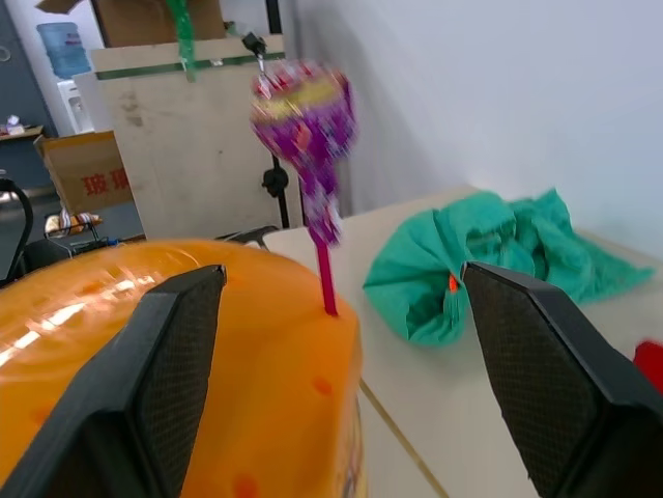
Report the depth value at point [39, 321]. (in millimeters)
approximately 131 mm
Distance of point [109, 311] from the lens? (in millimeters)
approximately 133 mm
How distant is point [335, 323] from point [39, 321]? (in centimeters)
approximately 9.7 cm
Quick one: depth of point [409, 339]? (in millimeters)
approximately 389 mm
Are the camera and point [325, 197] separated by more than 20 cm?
no
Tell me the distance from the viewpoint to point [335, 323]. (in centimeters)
approximately 14.3 cm
